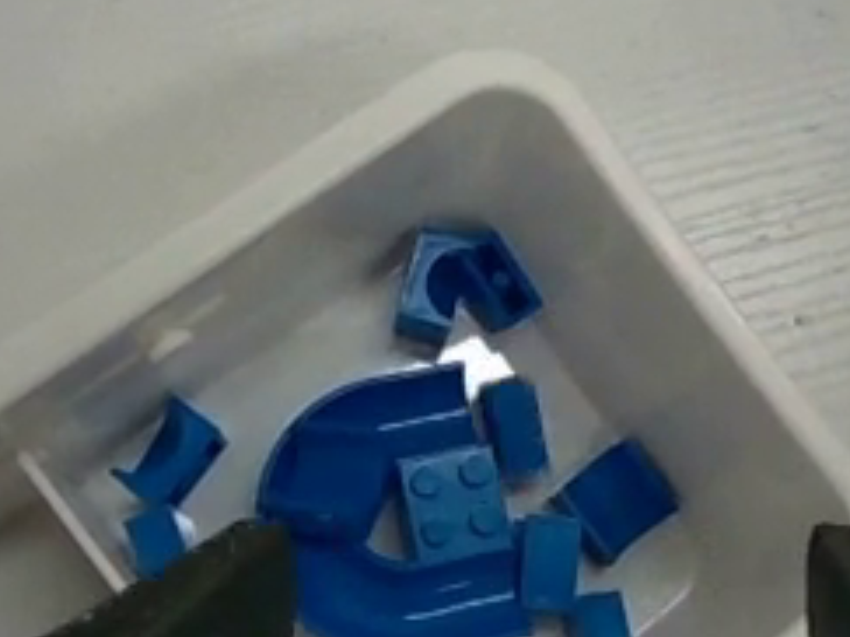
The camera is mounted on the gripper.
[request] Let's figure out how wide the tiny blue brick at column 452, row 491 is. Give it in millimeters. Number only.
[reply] 16
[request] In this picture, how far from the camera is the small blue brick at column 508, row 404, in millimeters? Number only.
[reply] 232
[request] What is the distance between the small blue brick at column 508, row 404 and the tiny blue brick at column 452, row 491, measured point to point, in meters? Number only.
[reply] 0.021
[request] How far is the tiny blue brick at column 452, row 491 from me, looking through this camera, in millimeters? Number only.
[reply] 219
